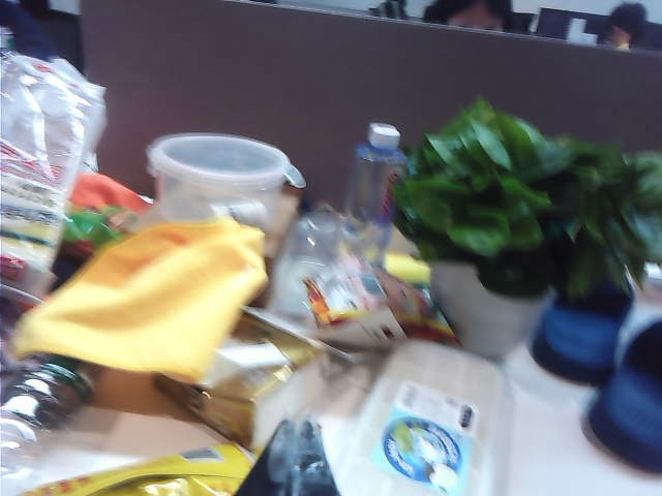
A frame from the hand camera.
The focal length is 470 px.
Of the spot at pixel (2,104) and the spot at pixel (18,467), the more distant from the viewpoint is the spot at pixel (2,104).
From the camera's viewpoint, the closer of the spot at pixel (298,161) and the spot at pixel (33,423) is the spot at pixel (33,423).
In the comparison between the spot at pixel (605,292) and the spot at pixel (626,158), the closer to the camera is the spot at pixel (626,158).
